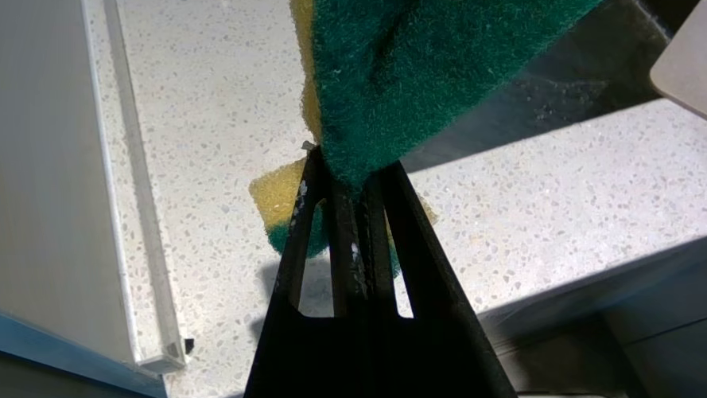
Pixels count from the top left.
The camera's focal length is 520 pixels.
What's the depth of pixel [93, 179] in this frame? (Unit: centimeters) 27.0 cm
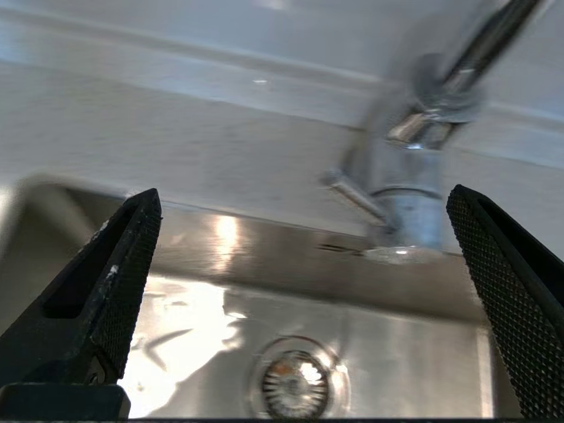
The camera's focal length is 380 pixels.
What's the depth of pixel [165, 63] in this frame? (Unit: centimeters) 32.4 cm
